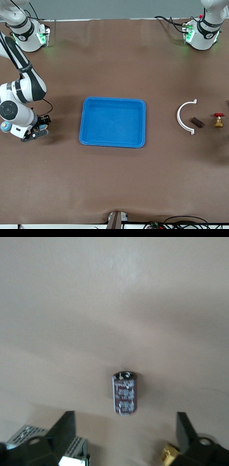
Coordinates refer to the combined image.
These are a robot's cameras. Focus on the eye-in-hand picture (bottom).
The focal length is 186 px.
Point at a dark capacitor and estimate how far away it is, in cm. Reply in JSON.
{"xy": [124, 393], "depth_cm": 22.0}
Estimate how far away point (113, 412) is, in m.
0.26
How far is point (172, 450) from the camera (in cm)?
25.2
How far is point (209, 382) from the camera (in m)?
0.23
